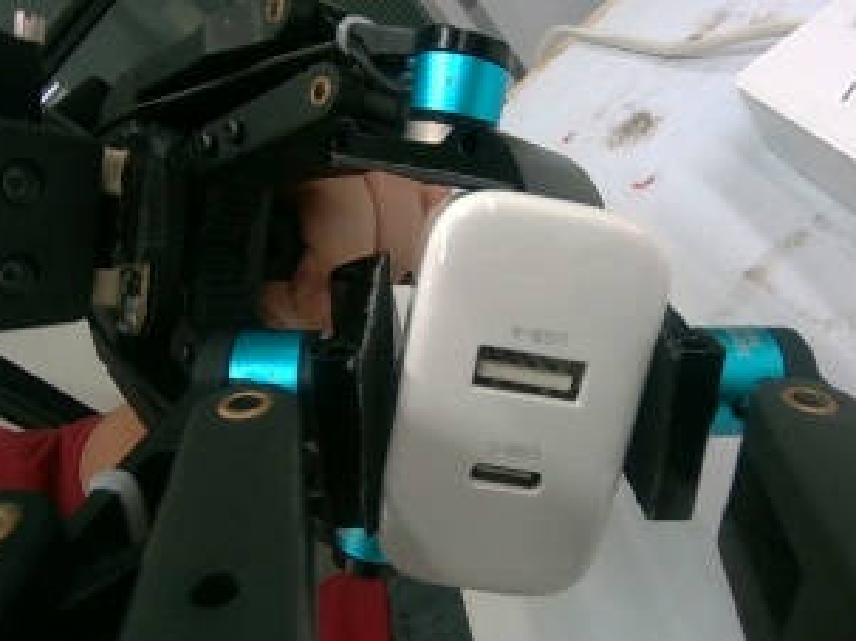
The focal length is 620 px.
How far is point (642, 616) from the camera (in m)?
0.162
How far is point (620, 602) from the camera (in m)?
0.169
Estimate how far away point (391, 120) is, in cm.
11.3
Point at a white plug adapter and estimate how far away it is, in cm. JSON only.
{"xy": [541, 300], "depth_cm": 8.4}
